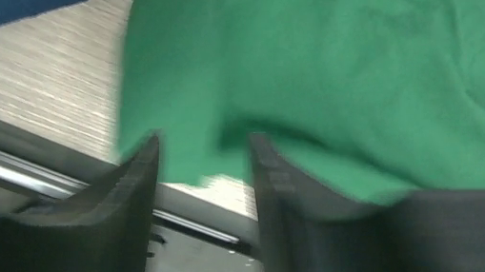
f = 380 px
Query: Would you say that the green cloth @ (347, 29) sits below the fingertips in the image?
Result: No.
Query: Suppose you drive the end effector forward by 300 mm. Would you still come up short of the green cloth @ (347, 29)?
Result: No.
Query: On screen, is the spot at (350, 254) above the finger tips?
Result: No.
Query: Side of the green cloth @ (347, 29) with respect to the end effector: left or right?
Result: Right.
